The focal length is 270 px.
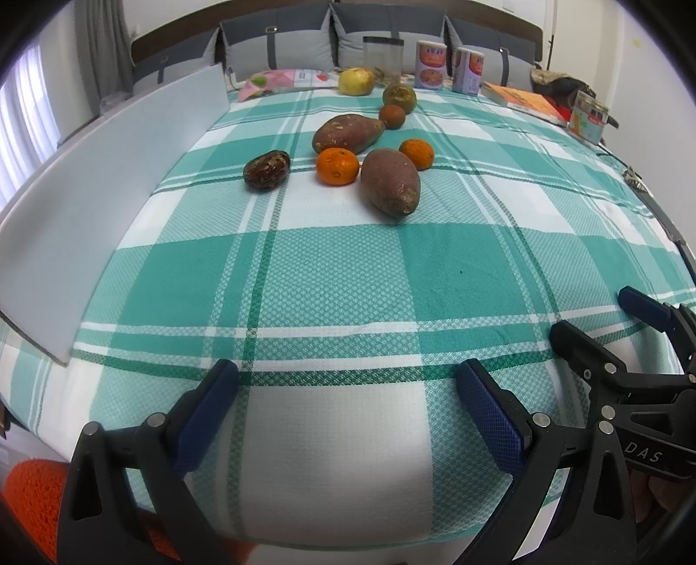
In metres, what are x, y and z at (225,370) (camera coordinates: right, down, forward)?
(-0.048, 0.034, 0.098)

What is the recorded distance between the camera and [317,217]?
0.173 metres

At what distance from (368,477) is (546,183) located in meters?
0.309

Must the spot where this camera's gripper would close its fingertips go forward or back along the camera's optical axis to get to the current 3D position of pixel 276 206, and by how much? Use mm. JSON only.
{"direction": "forward", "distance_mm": 52}

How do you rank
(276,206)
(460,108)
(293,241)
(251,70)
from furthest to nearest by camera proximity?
(251,70)
(460,108)
(276,206)
(293,241)

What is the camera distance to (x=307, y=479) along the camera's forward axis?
3.30 inches

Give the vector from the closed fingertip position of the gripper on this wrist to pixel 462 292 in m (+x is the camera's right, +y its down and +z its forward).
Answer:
(0.063, -0.032, 0.002)

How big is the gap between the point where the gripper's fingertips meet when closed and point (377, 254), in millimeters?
60

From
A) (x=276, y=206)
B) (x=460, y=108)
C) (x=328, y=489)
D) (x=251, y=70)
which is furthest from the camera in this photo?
(x=251, y=70)

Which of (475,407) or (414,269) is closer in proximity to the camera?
(475,407)

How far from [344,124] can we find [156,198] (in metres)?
0.192

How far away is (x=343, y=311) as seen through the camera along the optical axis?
128 millimetres

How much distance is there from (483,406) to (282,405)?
80 millimetres

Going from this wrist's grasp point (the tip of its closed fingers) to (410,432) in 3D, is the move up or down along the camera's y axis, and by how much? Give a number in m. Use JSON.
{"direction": "down", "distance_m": 0.024}

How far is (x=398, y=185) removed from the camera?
146 millimetres

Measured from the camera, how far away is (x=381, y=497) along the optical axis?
78 millimetres

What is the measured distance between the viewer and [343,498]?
79 millimetres

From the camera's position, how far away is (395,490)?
3.15 inches

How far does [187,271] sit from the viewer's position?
0.148 metres

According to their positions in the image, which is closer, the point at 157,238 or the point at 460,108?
the point at 157,238

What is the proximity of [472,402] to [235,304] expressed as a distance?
12.2 centimetres

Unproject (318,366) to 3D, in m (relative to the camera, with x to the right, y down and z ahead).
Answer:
(-0.011, 0.034, 0.113)

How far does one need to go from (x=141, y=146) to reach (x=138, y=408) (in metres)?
0.242

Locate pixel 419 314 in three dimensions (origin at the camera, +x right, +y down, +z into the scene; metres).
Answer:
(0.036, 0.013, 0.126)

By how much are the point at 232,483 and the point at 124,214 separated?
233mm

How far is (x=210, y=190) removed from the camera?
204 mm
